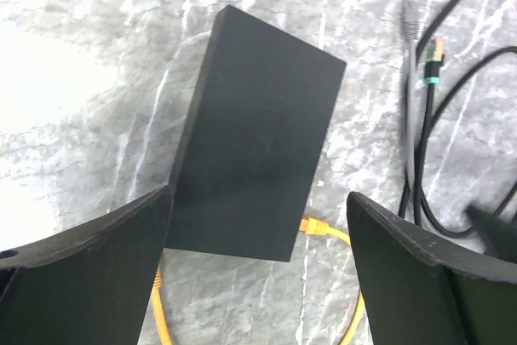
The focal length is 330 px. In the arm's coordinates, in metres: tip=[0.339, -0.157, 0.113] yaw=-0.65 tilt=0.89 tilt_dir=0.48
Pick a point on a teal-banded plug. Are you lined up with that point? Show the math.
Teal-banded plug: at (436, 57)
Spot straight below the gripper: (208, 173)
Offset right in the picture ≈ 0.223 m
Offset up in the picture ≈ 0.097 m
Picture right, in the arm's axes = (cos(yaw), sin(yaw)) = (cos(-0.65), sin(-0.65)) = (0.796, -0.605)
Picture up, in the arm's axes = (-sin(yaw), cos(yaw)) = (0.605, 0.796)
Move = offset right × picture right + offset up × picture up = 0.223 × (0.796, -0.605) + 0.097 × (0.605, 0.796) = (0.236, -0.058) m
New position = tip + move = (0.339, -0.157) + (0.236, -0.058) = (0.575, -0.215) m
Length of the move = √(0.236² + (-0.058)²) = 0.243 m
Lined up (within 0.02 m)? 0.243 ≥ 0.02, so no
